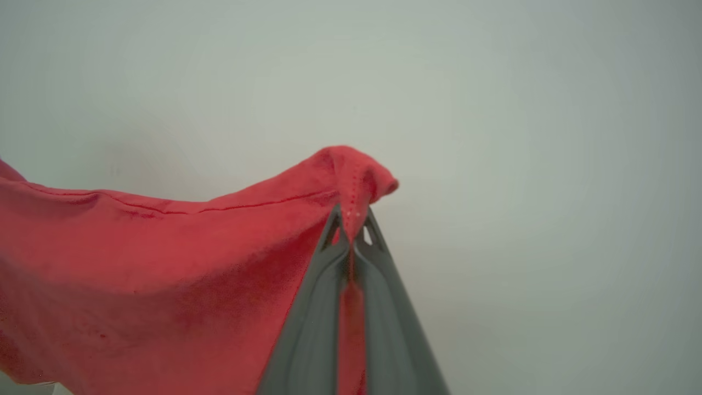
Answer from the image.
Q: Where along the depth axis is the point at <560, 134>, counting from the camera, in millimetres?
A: Around 204 millimetres.
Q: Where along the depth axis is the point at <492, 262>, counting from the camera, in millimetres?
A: Around 240 millimetres.
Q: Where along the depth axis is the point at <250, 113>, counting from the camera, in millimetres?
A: Around 272 millimetres.
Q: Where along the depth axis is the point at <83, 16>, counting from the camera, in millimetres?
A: Around 307 millimetres.
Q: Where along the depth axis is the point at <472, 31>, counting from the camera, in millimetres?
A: Around 208 millimetres.
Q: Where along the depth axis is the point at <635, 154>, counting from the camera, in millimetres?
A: Around 192 millimetres.
